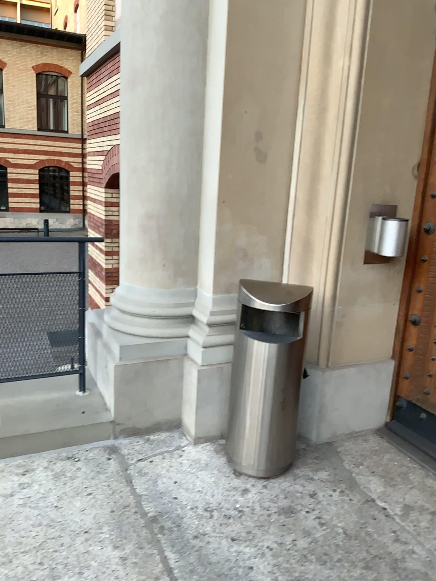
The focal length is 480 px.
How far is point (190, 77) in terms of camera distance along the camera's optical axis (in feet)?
9.18

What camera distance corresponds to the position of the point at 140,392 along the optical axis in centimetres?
294

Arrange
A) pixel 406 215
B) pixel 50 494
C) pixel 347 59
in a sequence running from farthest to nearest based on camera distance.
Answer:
pixel 406 215 > pixel 347 59 > pixel 50 494

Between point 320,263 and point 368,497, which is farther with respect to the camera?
point 320,263

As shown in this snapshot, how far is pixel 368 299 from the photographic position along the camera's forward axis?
116 inches

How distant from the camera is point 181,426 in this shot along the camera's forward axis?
9.81ft

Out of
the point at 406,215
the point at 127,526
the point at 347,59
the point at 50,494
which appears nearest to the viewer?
the point at 127,526

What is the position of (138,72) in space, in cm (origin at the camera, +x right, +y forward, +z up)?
(-45, 280, 122)

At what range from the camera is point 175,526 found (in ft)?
7.26

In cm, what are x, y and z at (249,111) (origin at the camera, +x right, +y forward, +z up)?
(19, 277, 99)

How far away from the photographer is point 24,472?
2.53 m

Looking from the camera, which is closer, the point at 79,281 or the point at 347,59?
the point at 347,59

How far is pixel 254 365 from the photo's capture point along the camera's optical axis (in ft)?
8.14

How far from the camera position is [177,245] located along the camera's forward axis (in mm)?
2975

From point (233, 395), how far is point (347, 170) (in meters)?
1.47

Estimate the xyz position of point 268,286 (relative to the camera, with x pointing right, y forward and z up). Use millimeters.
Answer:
(261, 2486, -10)

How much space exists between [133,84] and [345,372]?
215 cm

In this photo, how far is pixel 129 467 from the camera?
262 cm

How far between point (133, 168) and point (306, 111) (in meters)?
1.06

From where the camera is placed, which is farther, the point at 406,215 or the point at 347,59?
the point at 406,215

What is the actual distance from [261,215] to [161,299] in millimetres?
803

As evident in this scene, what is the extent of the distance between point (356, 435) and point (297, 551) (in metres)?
1.17

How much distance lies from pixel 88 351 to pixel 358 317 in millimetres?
1856
